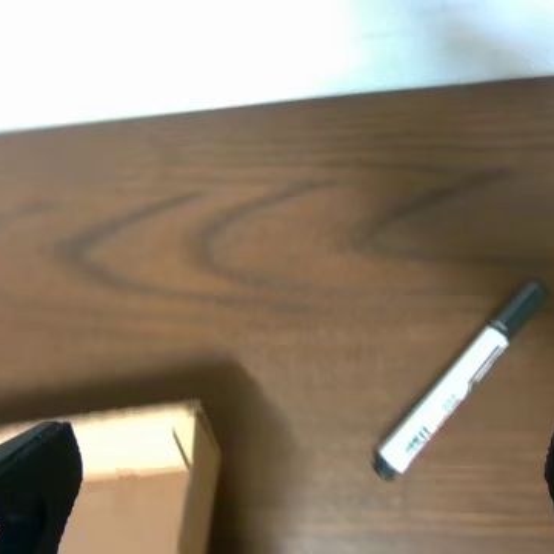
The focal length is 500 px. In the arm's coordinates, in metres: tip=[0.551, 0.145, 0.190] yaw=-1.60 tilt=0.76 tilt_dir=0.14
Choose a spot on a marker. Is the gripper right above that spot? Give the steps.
Marker: at (413, 433)
Where the gripper would land: (363, 444)
Error right in the picture ~ 0.027 m
Error up in the picture ~ 0.006 m
Picture right, in the arm's axes = (cos(yaw), sin(yaw)) = (cos(-1.60), sin(-1.60)) = (-0.029, -1.000)
Picture up, in the arm's axes = (-sin(yaw), cos(yaw)) = (1.000, -0.029)
Move = error right * picture right + error up * picture up = 0.027 * (-0.029, -1.000) + 0.006 * (1.000, -0.029) = (0.005, -0.027) m
Target = tip + move = (0.551, 0.145) + (0.005, -0.027) = (0.556, 0.118) m
Length of the move = sqrt(0.005**2 + (-0.027)**2) = 0.027 m
Lined up (within 0.02 m)? 0.027 >= 0.02, so no
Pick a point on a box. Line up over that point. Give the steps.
Box: at (143, 508)
Where the gripper would land: (363, 444)
Error right in the picture ~ -0.114 m
Error up in the picture ~ -0.033 m
Picture right, in the arm's axes = (cos(yaw), sin(yaw)) = (cos(-1.60), sin(-1.60)) = (-0.029, -1.000)
Picture up, in the arm's axes = (-sin(yaw), cos(yaw)) = (1.000, -0.029)
Move = error right * picture right + error up * picture up = -0.114 * (-0.029, -1.000) + (-0.033) * (1.000, -0.029) = (-0.030, 0.115) m
Target = tip + move = (0.551, 0.145) + (-0.030, 0.115) = (0.521, 0.260) m
Length of the move = sqrt((-0.030)**2 + 0.115**2) = 0.119 m
Lined up before moving (within 0.02 m)? 0.119 >= 0.02, so no
